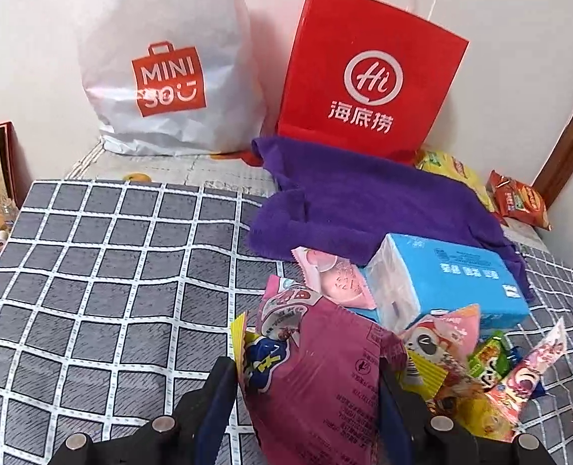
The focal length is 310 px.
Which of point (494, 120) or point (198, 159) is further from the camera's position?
point (494, 120)

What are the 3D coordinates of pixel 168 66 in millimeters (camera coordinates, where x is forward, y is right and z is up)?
(325, -145, 212)

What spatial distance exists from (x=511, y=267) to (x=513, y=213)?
311mm

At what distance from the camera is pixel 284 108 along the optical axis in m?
0.423

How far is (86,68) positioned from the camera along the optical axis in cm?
30.9

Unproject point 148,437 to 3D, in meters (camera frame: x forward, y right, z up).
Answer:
(0.059, -0.036, -0.049)

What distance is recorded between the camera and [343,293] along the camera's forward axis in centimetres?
25.0

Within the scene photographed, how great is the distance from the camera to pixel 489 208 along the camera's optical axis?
1.649 feet

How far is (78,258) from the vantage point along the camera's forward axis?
0.777 feet

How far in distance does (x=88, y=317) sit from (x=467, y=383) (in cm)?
27.1

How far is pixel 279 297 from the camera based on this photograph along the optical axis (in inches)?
4.79

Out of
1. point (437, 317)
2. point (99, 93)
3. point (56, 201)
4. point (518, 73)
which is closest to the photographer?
point (437, 317)

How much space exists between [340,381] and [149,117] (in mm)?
397

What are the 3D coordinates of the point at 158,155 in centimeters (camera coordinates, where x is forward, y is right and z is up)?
(40.9, -18.3, 11.7)

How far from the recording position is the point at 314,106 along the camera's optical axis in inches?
16.59

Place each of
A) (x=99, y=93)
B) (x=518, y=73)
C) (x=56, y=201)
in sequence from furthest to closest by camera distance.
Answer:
1. (x=518, y=73)
2. (x=99, y=93)
3. (x=56, y=201)

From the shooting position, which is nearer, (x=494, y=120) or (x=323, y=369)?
(x=323, y=369)

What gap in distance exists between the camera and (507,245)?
358 mm

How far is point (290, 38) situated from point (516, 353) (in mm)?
520

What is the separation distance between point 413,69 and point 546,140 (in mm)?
499

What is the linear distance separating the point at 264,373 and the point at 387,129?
43.1cm

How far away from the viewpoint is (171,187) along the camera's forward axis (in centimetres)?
32.1

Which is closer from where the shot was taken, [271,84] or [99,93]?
[99,93]
